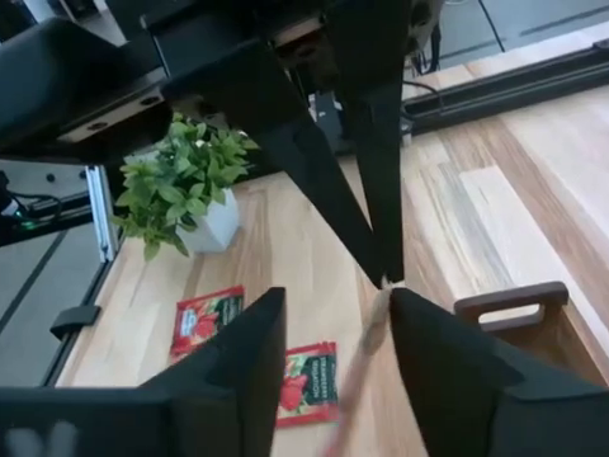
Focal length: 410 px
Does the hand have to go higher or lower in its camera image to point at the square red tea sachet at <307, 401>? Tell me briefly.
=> Down, toward the square red tea sachet at <307, 401>.
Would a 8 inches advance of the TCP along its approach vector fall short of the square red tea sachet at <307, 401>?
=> No.
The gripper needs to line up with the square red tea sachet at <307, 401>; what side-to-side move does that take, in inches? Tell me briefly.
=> Roughly 0.2 inches to the left.
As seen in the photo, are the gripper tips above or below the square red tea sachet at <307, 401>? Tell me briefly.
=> In the photo, the gripper tips are above the square red tea sachet at <307, 401>.
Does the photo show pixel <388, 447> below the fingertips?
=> Yes.
